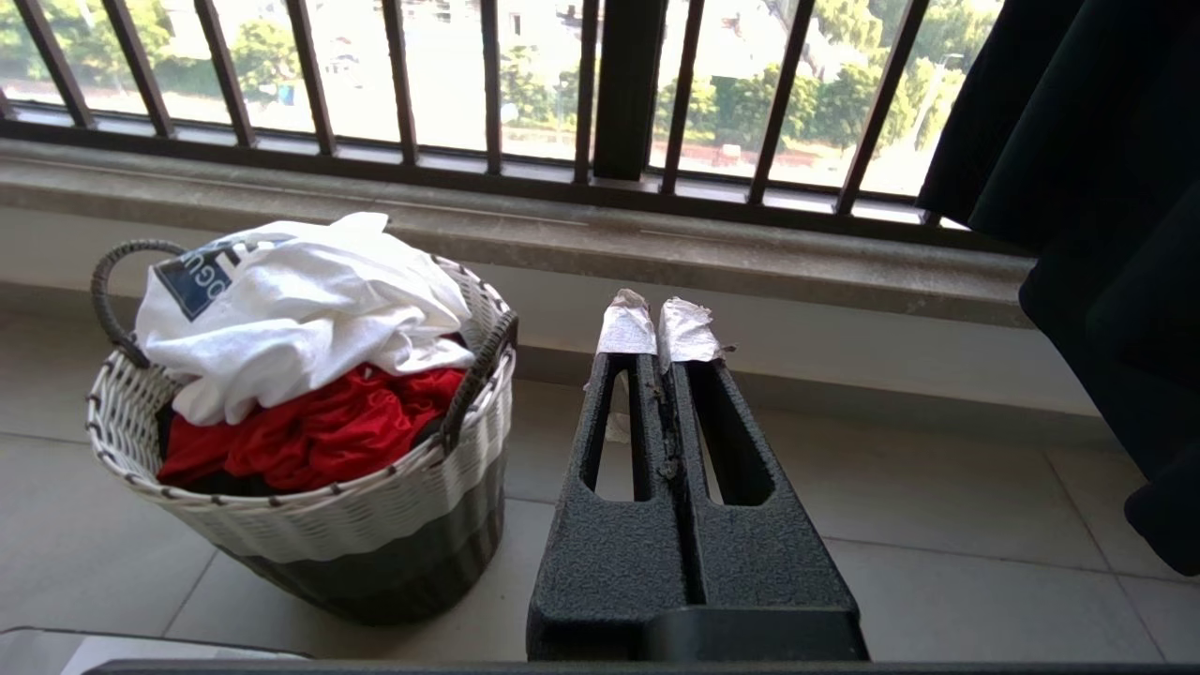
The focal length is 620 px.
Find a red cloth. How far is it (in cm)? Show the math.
Location: (314, 442)
Opposite edges: (303, 396), (327, 484)
Size in pixels = √((327 - 303)² + (484 - 396)²) = 91 px
Actual size ≈ 7.4 cm
Distance from the camera = focal length × actual size / size in pixels = 620 × 7.4 / 91 = 50.4 cm
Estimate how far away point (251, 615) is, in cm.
72.6
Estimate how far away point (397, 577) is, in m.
0.622
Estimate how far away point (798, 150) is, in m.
0.881
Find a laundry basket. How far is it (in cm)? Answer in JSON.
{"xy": [377, 545], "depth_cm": 55.0}
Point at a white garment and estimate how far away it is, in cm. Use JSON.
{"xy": [297, 301], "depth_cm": 50.3}
